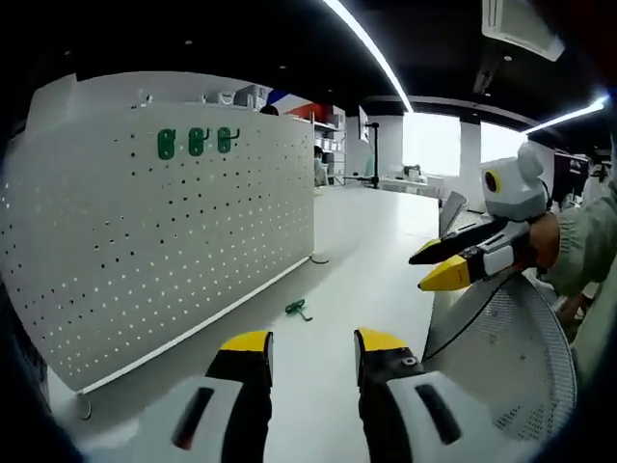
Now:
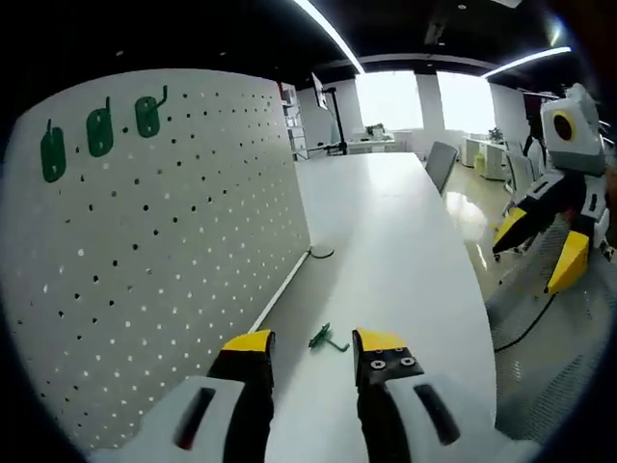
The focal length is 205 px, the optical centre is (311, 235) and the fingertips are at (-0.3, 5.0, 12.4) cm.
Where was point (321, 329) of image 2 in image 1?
[296, 302]
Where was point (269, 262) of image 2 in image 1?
[269, 257]
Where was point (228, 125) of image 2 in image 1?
[270, 155]
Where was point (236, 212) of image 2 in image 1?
[254, 215]
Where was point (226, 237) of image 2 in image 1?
[243, 229]
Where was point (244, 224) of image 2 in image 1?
[258, 224]
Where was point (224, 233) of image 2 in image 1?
[241, 226]
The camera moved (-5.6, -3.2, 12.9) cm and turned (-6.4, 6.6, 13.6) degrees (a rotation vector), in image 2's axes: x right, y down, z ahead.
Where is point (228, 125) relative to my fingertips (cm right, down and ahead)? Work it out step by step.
Same point in image 1: (270, 155)
Lens distortion: too large to triangulate
Depth by eye ≈ 22.1 cm
Right of the camera ≈ -10.8 cm
Down from the camera ≈ -14.2 cm
From the fingertips = (right, down, depth) - fingertips = (-10.8, -14.2, 22.1) - (-0.3, 5.0, 12.4) = (-10.5, -19.2, 9.7) cm
Between the fingers? no
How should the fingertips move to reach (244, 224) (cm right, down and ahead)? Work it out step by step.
Same point in image 1: (258, 224)
Lens distortion: too large to triangulate
Depth by eye ≈ 26.8 cm
Right of the camera ≈ -9.1 cm
Down from the camera ≈ -1.5 cm
From the fingertips = (right, down, depth) - fingertips = (-9.1, -1.5, 26.8) - (-0.3, 5.0, 12.4) = (-8.8, -6.5, 14.4) cm
Between the fingers? no
